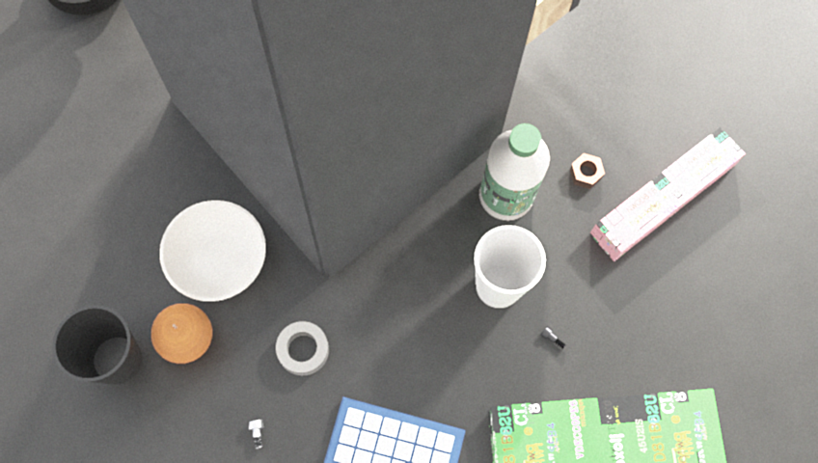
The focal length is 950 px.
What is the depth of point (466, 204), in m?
1.062
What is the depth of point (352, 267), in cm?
103.8
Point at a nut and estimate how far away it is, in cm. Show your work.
Location: (590, 163)
Edge pixels: (574, 183), (599, 158)
Size in pixels = sqrt((599 - 574)**2 + (183 - 158)**2) = 35 px
True size ~ 4.1 cm
Depth = focal length * true size / size in pixels = 950 * 4.1 / 35 = 111.3 cm
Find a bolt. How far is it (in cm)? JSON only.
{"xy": [257, 431], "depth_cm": 97.1}
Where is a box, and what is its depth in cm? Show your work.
Location: (667, 194)
Edge pixels: (601, 246), (732, 141)
Size in pixels = sqrt((732 - 601)**2 + (246 - 141)**2) = 168 px
True size ~ 18.9 cm
Depth = focal length * true size / size in pixels = 950 * 18.9 / 168 = 106.9 cm
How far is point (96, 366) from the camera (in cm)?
99.6
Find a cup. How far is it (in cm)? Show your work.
Location: (507, 264)
Edge pixels: (509, 226), (509, 305)
Size in pixels = 305 - 226 = 79 px
True size ~ 8.4 cm
Depth = focal length * true size / size in pixels = 950 * 8.4 / 79 = 101.0 cm
